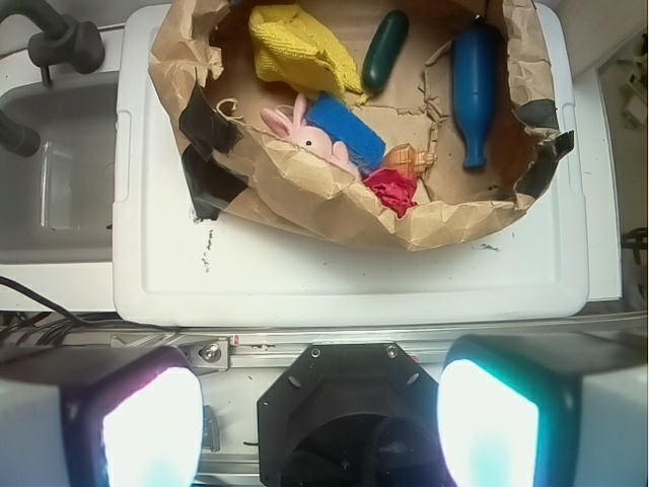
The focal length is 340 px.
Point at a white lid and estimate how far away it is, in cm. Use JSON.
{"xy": [336, 275], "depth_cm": 27.0}
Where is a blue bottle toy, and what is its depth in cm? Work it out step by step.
Pixel: (474, 85)
Edges: (452, 93), (496, 93)
Size in the image = 496 - 452 = 44 px
Real size ≈ 3.4 cm
Distance from the camera = focal length · real size / size in the image = 340 · 3.4 / 44 = 26.3 cm
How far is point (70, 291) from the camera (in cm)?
28.9
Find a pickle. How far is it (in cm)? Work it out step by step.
Pixel: (384, 50)
Edges: (369, 45), (397, 57)
Size in the image = √((397 - 369)² + (57 - 45)²) = 30 px
Real size ≈ 2.6 cm
Distance from the camera = focal length · real size / size in the image = 340 · 2.6 / 30 = 29.5 cm
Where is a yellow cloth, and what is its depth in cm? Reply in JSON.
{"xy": [299, 46], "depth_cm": 21.9}
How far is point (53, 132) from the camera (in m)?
0.300
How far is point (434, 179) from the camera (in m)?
0.281
